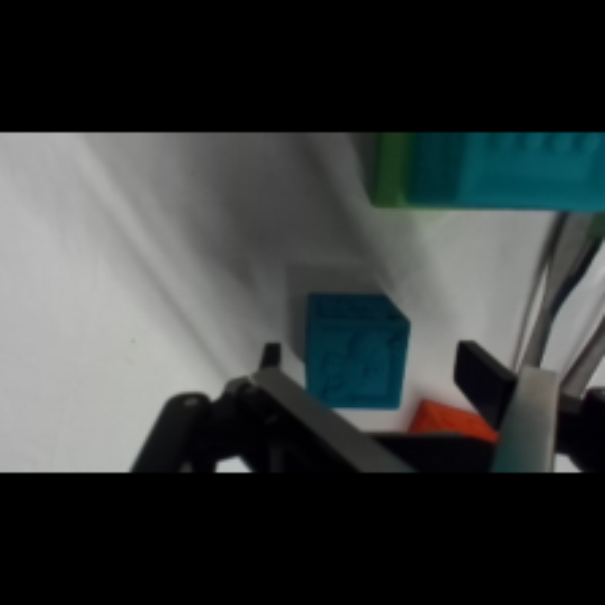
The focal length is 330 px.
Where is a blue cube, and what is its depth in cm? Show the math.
Pixel: (355, 344)
Opposite edges: (306, 352), (406, 352)
Size in pixels = 406 - 306 = 100 px
Actual size ≈ 5.6 cm
Depth = focal length * actual size / size in pixels = 330 * 5.6 / 100 = 18.5 cm
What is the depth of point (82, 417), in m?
0.248
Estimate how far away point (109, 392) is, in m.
0.243
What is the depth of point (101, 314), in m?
0.226
